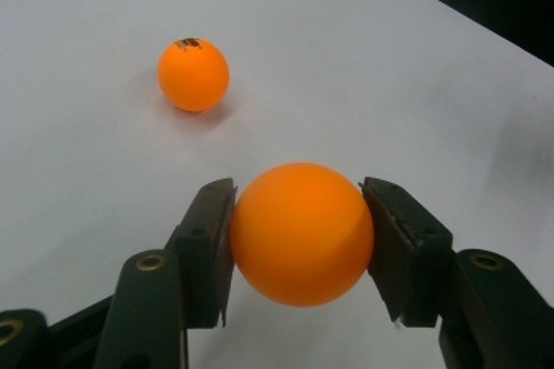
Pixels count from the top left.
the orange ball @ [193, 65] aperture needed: 38 millimetres
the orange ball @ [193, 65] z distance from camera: 174 millimetres
